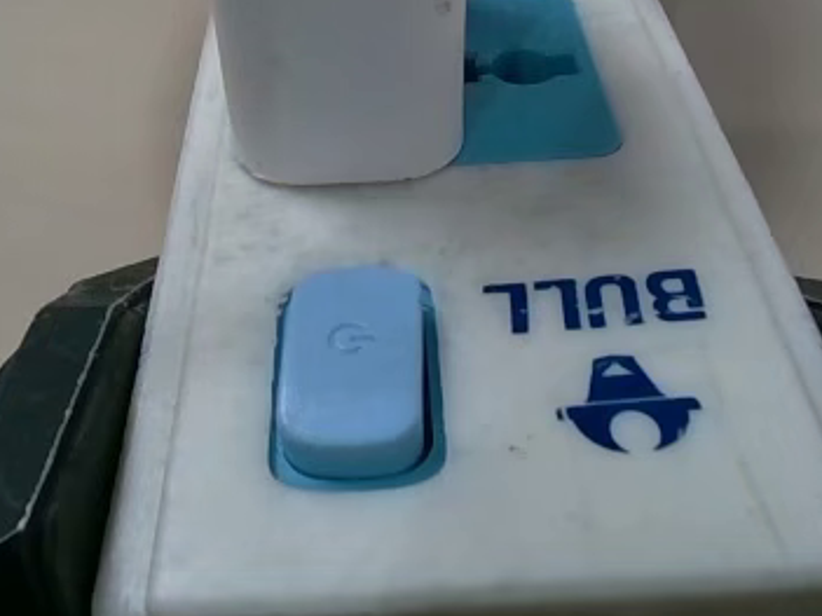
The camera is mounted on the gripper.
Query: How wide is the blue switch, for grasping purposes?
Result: Approximately 0.011m
